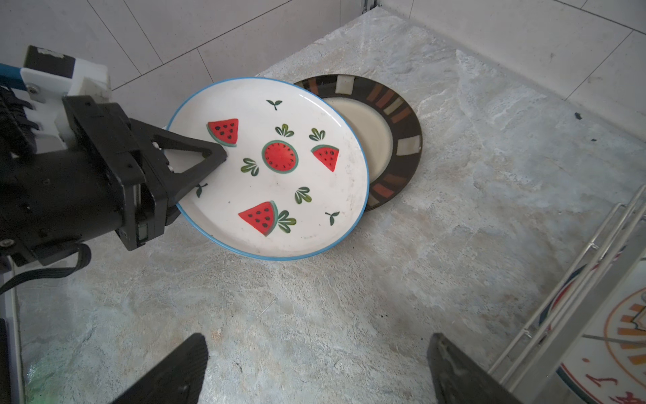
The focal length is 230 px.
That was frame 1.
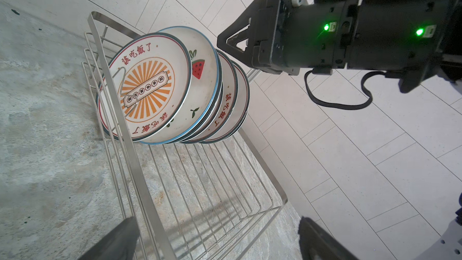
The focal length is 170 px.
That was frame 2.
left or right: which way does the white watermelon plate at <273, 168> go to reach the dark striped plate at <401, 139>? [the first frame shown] right
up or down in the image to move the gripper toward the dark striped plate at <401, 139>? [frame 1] up
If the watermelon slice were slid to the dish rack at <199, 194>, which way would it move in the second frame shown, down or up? down
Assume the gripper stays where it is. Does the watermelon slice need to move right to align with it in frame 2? yes
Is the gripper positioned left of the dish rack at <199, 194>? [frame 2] no
